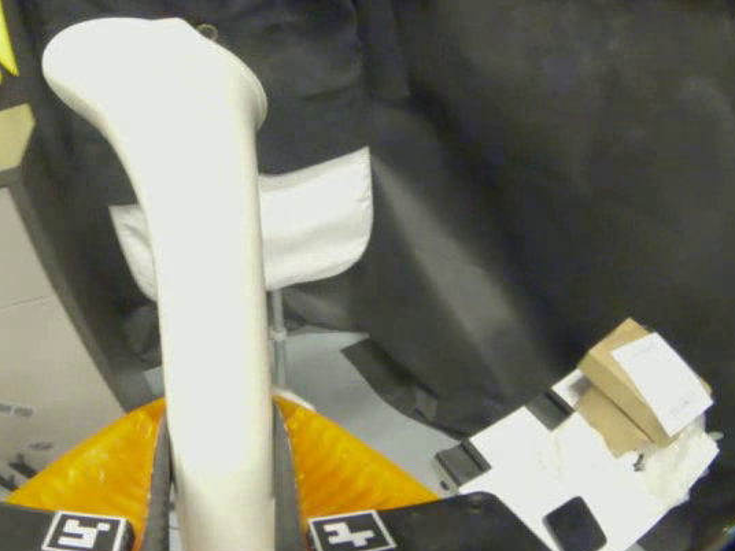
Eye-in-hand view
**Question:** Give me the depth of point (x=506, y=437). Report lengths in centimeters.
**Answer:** 64.2 cm

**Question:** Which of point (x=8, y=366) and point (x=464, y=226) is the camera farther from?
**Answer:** Point (x=464, y=226)

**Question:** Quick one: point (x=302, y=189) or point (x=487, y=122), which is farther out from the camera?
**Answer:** Point (x=487, y=122)

